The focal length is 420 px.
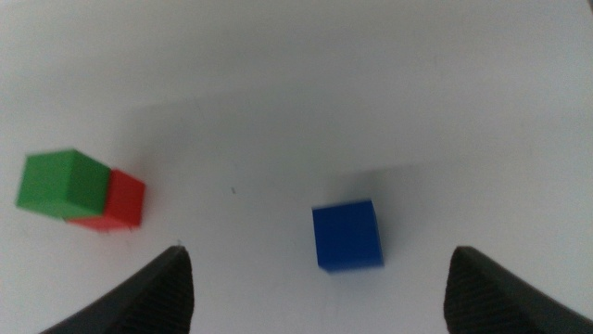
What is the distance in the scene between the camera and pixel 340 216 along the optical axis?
33.4cm

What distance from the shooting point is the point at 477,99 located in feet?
1.346

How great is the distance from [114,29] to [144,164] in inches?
8.18

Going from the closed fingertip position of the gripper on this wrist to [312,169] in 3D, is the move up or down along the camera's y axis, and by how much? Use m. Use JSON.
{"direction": "up", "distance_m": 0.028}

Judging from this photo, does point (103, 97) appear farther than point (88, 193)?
Yes

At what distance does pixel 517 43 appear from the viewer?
421 mm

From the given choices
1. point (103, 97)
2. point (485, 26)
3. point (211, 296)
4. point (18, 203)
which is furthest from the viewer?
point (103, 97)

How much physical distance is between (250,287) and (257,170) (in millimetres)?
117

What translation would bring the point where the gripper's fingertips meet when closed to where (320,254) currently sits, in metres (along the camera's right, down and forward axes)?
(0.012, 0.038, 0.210)

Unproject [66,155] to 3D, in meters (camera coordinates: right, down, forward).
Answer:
(-0.197, -0.009, 0.360)

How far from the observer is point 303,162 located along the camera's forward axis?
0.429 m

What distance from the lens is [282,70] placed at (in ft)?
1.563

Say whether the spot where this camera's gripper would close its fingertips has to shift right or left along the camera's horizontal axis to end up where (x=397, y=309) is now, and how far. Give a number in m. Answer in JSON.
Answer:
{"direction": "right", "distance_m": 0.081}

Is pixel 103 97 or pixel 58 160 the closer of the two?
pixel 58 160

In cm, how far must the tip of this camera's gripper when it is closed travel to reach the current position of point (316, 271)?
27.9

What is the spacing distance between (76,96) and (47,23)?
140mm

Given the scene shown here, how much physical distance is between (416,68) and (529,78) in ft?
0.347

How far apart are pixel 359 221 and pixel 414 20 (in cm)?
25.2

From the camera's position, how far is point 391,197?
0.397 m

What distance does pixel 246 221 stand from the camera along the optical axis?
1.380ft

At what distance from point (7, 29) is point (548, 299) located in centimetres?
71.9

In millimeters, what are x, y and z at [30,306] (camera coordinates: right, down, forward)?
(-281, 148, 442)

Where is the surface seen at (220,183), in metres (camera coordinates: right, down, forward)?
(-0.081, 0.018, 0.441)

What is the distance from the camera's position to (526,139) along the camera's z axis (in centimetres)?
38.8

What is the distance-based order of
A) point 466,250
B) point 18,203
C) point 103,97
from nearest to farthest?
point 466,250 → point 18,203 → point 103,97

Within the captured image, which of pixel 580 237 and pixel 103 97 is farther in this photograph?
pixel 103 97

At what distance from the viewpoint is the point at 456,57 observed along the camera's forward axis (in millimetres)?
431
